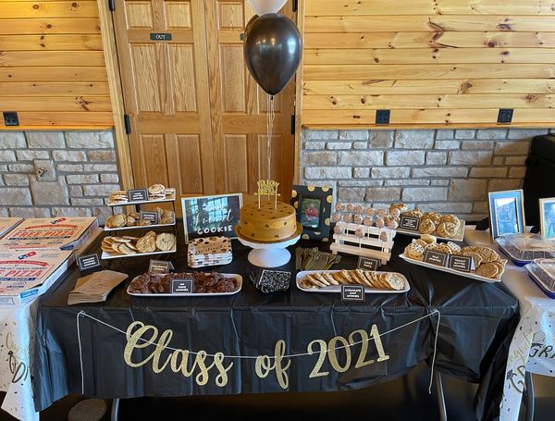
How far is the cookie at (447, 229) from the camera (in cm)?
183.2
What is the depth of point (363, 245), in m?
1.750
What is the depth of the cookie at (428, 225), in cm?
186.0
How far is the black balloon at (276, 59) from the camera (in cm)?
145.1
